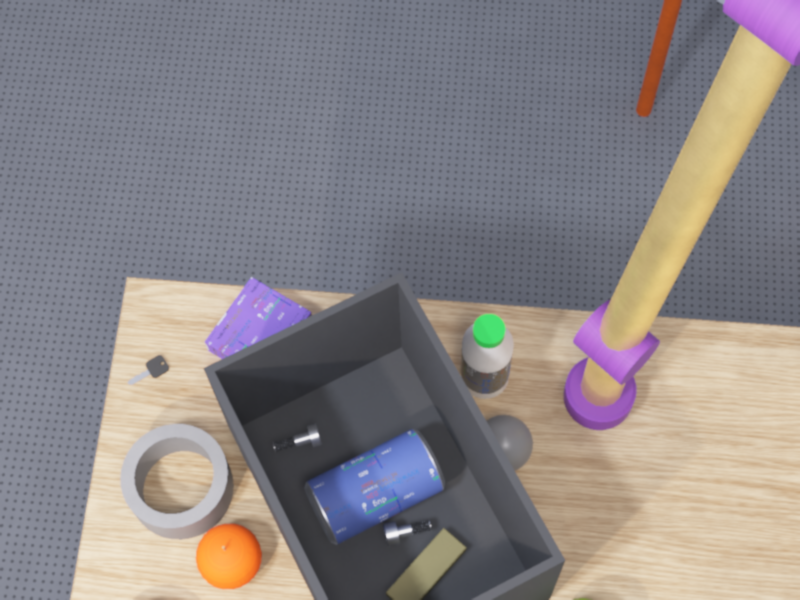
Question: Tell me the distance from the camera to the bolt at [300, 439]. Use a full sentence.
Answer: From the lens, the bolt at [300, 439] is about 141 cm away.

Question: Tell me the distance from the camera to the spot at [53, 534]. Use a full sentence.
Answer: From the lens, the spot at [53, 534] is about 234 cm away.

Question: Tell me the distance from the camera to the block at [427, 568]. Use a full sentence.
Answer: From the lens, the block at [427, 568] is about 136 cm away.

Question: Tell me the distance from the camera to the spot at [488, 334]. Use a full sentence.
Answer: From the lens, the spot at [488, 334] is about 133 cm away.

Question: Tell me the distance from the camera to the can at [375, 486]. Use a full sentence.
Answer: From the lens, the can at [375, 486] is about 134 cm away.

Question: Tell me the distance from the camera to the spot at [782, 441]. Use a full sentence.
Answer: From the lens, the spot at [782, 441] is about 142 cm away.

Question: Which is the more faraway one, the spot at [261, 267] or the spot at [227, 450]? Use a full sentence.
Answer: Comparing how far the spot at [261, 267] and the spot at [227, 450] are from the camera, the farther is the spot at [261, 267].

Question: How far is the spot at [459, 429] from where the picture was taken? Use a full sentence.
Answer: Relative to the camera, the spot at [459, 429] sits at a depth of 136 cm.

